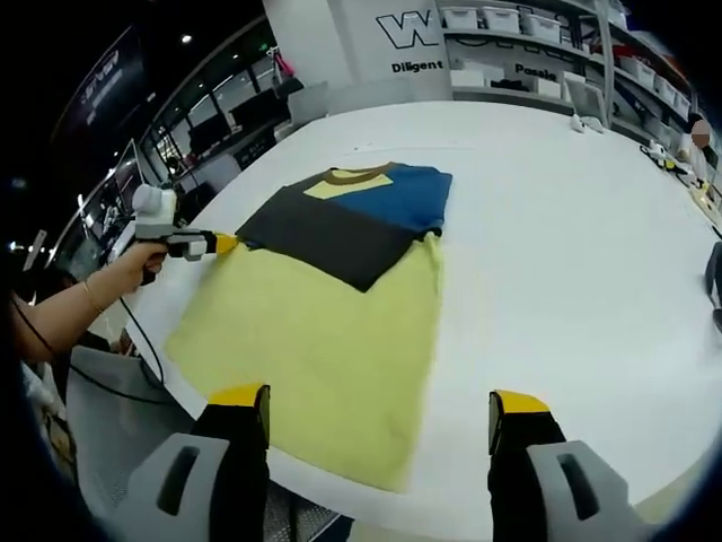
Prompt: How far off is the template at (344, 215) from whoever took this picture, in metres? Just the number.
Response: 0.320

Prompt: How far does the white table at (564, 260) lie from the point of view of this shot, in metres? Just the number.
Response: 0.197

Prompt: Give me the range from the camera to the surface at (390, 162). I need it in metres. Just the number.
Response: 0.411

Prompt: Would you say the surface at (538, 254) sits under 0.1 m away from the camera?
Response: no

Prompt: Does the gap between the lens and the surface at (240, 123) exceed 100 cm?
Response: yes

